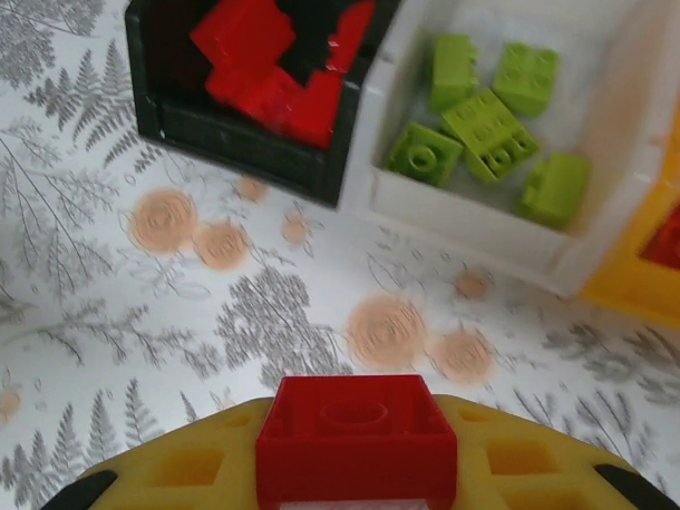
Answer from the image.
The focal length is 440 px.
### How far are the black plastic bin seen at x=244, y=137 and the small red plastic brick seen at x=356, y=430 from each other, in centimeters? A rough figure will do.
18 centimeters.

### Please report how much more distance separates the camera from the black plastic bin seen at x=244, y=137 than from the orange-yellow bin seen at x=646, y=287. Answer in centimeters. A rough figure will do.
3 centimeters.

### Depth of the surface at x=41, y=129 from the viewer, in centimeters? A rough figure will do.
28 centimeters.

### So how far away from us is the white bin seen at x=456, y=215 in this picture, in centimeters? A rough figure will do.
20 centimeters.

### What's the depth to the small red plastic brick seen at x=356, y=430, in centimeters? A rough figure will do.
7 centimeters.

